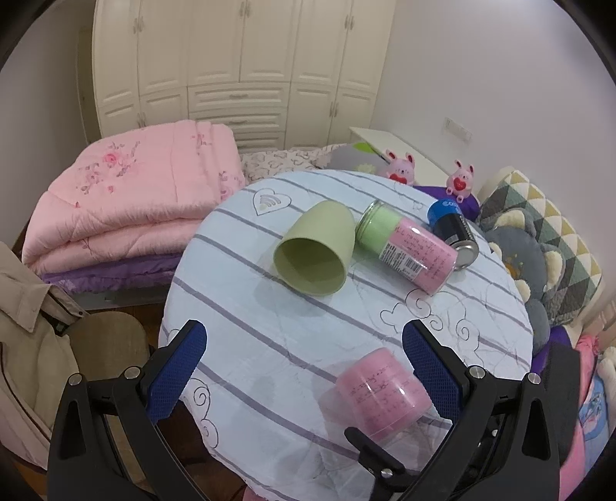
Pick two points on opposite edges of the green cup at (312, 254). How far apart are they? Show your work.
Actual size ≈ 11.2 cm
Endpoints: (303, 292), (326, 199)
Apparent size = √((326 - 303)² + (292 - 199)²) = 96 px
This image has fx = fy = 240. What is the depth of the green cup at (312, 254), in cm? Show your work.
Distance from the camera = focal length · actual size / apparent size = 240 · 11.2 / 96 = 28.0 cm
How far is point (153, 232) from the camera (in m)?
0.633
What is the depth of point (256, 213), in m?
0.344
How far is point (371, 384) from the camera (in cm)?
15.0
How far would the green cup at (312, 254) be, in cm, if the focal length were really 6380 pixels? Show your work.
Distance from the camera = focal length · actual size / apparent size = 6380 · 11.2 / 96 = 744.3 cm
